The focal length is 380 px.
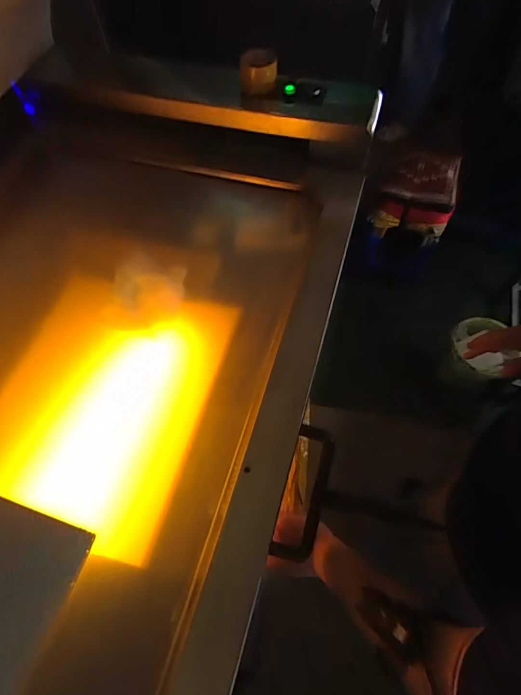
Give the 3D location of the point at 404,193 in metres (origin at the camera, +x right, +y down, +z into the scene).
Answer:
(0.540, -0.574, 1.417)

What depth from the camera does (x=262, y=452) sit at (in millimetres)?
749

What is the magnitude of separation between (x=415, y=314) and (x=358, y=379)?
457mm

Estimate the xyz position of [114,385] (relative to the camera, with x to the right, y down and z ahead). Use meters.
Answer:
(-0.334, 0.088, 0.857)

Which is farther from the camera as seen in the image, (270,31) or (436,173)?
(436,173)

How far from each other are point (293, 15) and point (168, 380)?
1.214 metres

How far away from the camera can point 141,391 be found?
0.876 metres

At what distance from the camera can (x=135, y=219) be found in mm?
960

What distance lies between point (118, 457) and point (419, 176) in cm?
139.3

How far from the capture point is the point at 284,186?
0.862 m

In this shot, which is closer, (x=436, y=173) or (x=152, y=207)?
(x=152, y=207)

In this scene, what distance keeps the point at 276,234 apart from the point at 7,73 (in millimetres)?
798

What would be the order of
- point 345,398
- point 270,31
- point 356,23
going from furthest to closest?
point 345,398 > point 356,23 > point 270,31

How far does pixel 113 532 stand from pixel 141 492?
9.1 cm

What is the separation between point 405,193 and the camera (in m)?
1.416

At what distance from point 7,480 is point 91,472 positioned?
0.489 feet

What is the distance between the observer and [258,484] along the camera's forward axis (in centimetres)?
71.1

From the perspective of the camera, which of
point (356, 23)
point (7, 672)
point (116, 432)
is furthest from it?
point (356, 23)

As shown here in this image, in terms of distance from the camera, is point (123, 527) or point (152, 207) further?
point (152, 207)

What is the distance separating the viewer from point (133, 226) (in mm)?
968

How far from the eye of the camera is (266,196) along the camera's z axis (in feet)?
2.912

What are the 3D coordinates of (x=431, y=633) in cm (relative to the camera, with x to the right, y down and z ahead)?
(16.3, 27.3, 35.6)

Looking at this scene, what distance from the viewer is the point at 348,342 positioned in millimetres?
2002
